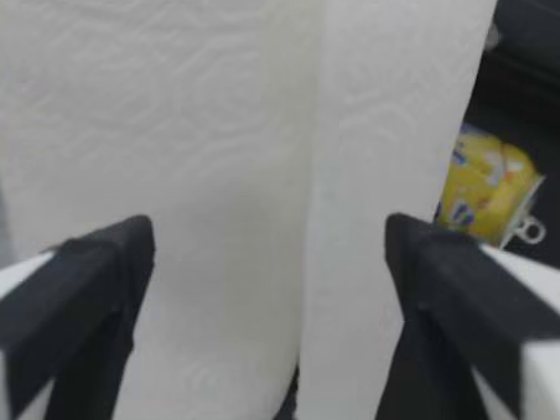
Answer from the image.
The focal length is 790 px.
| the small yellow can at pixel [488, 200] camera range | 41.2 cm |
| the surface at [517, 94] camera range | 56.9 cm |
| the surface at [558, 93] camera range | 56.4 cm |
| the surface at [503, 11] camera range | 58.0 cm |
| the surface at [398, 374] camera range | 39.1 cm |
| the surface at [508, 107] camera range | 56.7 cm |
